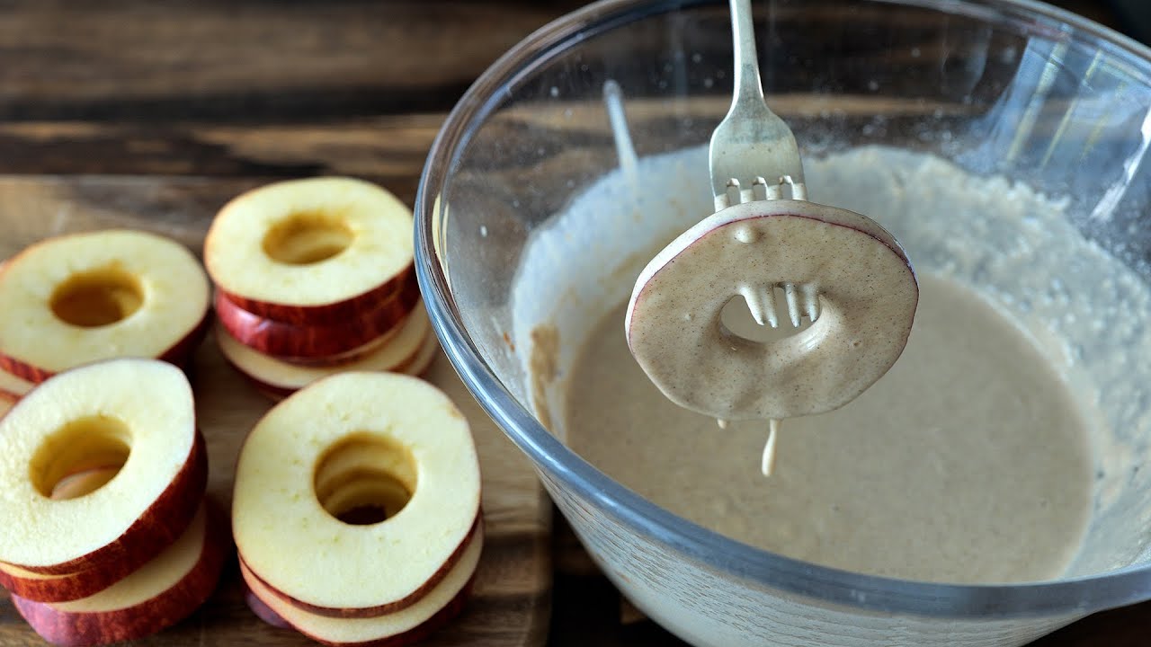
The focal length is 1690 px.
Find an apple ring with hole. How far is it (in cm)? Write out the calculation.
Position in the image: (754, 273)
Opposite edges: (628, 338), (917, 285)
Size in pixels = √((917 − 628)² + (338 − 285)²) = 294 px
Physical size ≈ 7.4 cm
Distance from the camera = focal length × physical size ÷ size in pixels = 1690 × 7.4 ÷ 294 = 42.5 cm
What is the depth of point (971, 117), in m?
0.57
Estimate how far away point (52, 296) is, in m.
0.55
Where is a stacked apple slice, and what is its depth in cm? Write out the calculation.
Position in the image: (360, 510)
Opposite edges: (338, 643), (380, 375)
Size in pixels = √((380 − 338)² + (643 − 375)²) = 271 px
Physical size ≈ 7.8 cm
Distance from the camera = focal length × physical size ÷ size in pixels = 1690 × 7.8 ÷ 271 = 48.6 cm
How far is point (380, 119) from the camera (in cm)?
65.7
